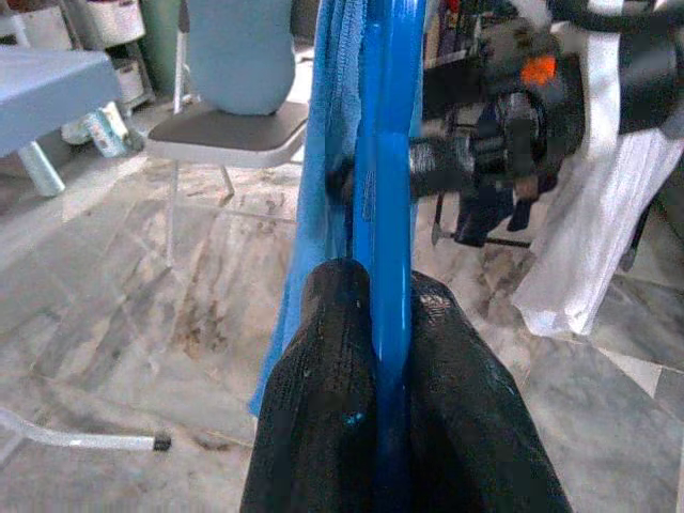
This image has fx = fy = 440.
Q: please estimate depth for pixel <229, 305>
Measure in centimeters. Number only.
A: 113.4
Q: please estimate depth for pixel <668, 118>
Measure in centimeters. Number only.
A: 17.5
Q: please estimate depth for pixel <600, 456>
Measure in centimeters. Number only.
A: 85.6
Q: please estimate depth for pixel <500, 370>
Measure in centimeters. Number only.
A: 6.3
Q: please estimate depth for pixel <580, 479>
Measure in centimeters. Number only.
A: 82.3
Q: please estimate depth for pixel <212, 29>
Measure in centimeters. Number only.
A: 107.0
